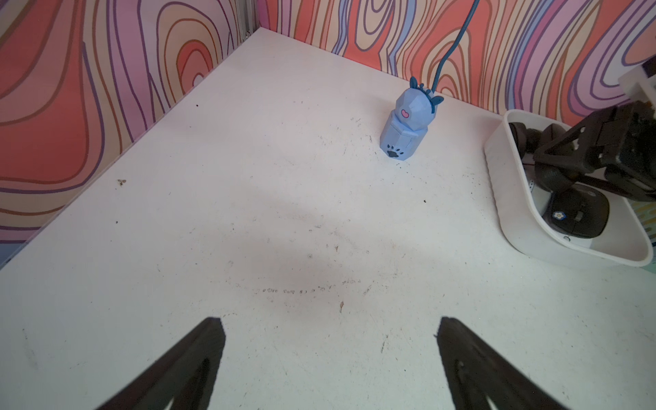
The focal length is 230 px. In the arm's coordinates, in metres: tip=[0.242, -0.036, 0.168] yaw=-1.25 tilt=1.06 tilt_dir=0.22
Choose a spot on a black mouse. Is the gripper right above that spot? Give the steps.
Black mouse: at (579, 208)
Spot straight below the gripper: (299, 351)
Gap right in the picture ≈ 0.376 m
Gap up in the picture ≈ 0.159 m
Picture right, in the arm's axes = (cos(yaw), sin(yaw)) = (cos(-1.25), sin(-1.25)) = (0.315, -0.949)
Picture up, in the arm's axes = (-sin(yaw), cos(yaw)) = (0.949, 0.315)
Move = gap right · picture right + gap up · picture up = 0.376 · (0.315, -0.949) + 0.159 · (0.949, 0.315) = (0.269, -0.307) m
Goal = tip + move = (0.242, -0.036) + (0.269, -0.307) = (0.511, -0.343) m
Distance to move = √(0.269² + (-0.307)²) = 0.408 m
Lined up (within 0.02 m)? 0.408 ≥ 0.02, so no
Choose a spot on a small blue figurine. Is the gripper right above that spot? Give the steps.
Small blue figurine: at (408, 120)
Spot straight below the gripper: (299, 351)
Gap right in the picture ≈ 0.131 m
Gap up in the picture ≈ 0.261 m
Picture right, in the arm's axes = (cos(yaw), sin(yaw)) = (cos(-1.25), sin(-1.25)) = (0.315, -0.949)
Picture up, in the arm's axes = (-sin(yaw), cos(yaw)) = (0.949, 0.315)
Move = gap right · picture right + gap up · picture up = 0.131 · (0.315, -0.949) + 0.261 · (0.949, 0.315) = (0.289, -0.042) m
Goal = tip + move = (0.242, -0.036) + (0.289, -0.042) = (0.531, -0.078) m
Distance to move = √(0.289² + (-0.042)²) = 0.292 m
Lined up (within 0.02 m)? 0.292 ≥ 0.02, so no
